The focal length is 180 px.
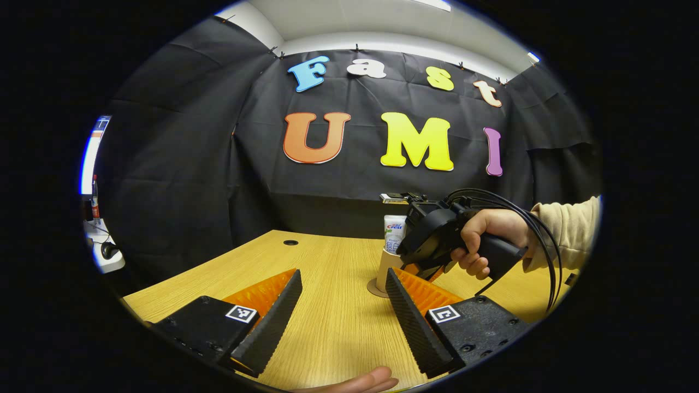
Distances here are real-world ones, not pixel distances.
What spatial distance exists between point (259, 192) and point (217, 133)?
1.185 feet

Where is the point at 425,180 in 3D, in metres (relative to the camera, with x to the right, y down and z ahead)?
(0.335, -0.089, 0.694)

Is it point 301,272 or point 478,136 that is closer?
point 301,272

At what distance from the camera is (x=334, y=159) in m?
0.686

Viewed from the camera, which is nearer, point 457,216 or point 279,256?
point 457,216

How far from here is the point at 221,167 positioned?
0.582 m

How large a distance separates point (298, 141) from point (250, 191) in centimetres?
31.9

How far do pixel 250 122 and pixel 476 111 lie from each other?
120.5 centimetres

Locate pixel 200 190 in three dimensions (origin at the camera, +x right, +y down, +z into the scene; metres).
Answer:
(-0.567, -0.036, 0.494)

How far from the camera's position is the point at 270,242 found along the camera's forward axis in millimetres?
524

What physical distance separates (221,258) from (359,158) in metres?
0.627

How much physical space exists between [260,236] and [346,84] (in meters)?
0.890

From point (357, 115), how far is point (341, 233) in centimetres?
58.9

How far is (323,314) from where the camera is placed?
0.710 feet

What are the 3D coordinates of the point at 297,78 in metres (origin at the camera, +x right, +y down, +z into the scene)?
(-0.272, -0.750, 0.709)

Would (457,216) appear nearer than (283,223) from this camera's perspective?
Yes

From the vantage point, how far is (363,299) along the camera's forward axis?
0.879 ft

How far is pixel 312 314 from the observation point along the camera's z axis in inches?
8.43

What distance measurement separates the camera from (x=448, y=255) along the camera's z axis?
7.82 inches

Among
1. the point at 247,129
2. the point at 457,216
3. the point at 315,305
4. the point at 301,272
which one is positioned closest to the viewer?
the point at 457,216

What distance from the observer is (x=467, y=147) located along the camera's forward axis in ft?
2.247

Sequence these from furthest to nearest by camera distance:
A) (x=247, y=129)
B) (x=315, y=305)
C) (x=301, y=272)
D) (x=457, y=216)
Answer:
(x=247, y=129), (x=301, y=272), (x=315, y=305), (x=457, y=216)

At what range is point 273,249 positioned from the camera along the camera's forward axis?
470 mm
